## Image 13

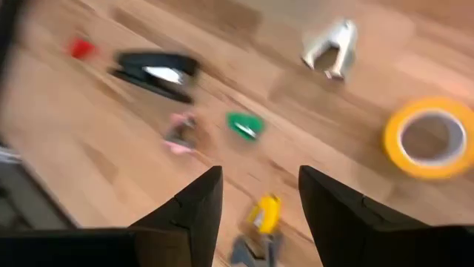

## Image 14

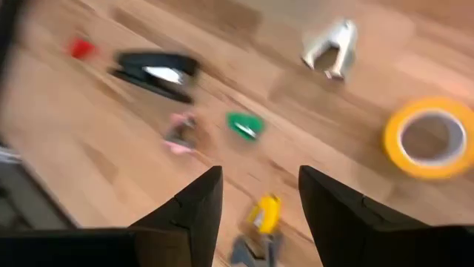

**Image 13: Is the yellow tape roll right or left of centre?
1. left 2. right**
2.

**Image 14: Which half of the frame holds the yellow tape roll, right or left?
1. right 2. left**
1.

